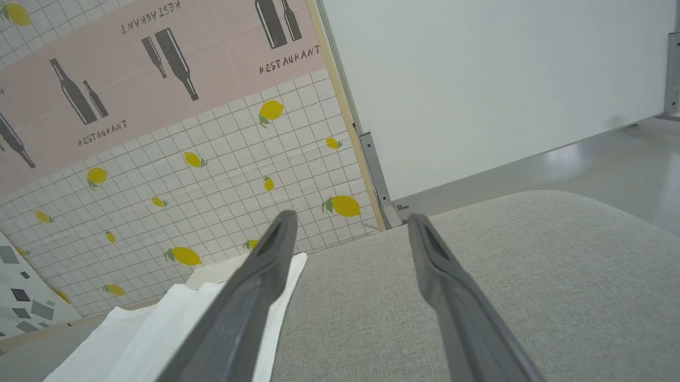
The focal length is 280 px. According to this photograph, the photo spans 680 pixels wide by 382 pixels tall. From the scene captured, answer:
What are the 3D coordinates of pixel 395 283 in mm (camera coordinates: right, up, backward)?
(62, -102, -306)

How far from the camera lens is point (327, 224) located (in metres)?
0.94

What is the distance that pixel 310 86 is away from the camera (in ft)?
2.55

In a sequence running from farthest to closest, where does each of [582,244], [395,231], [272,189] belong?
1. [272,189]
2. [395,231]
3. [582,244]

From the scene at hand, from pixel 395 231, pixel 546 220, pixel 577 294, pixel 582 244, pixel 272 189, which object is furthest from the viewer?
pixel 272 189

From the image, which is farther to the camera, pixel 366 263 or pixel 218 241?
pixel 218 241

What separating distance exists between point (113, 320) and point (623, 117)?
1.64 m

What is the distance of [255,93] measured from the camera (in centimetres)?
78.2

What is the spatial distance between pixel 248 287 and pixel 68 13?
3.405ft

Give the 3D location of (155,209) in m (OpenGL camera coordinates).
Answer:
(-0.604, -0.060, -0.911)

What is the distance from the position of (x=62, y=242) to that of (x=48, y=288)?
0.835ft

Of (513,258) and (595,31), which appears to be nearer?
(513,258)

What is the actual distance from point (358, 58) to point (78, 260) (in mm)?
1227

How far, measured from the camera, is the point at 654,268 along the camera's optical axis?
0.22m

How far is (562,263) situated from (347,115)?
0.64m

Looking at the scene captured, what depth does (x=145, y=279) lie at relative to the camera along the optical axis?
1.02 metres

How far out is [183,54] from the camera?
74.1 centimetres

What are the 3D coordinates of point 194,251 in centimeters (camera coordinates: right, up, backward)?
(-51.0, -21.5, -97.8)

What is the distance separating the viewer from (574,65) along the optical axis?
0.95 metres

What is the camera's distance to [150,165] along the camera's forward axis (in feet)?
2.80

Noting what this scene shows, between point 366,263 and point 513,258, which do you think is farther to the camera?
point 366,263

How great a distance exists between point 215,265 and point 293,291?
75.8cm

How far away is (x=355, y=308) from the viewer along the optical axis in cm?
28.9
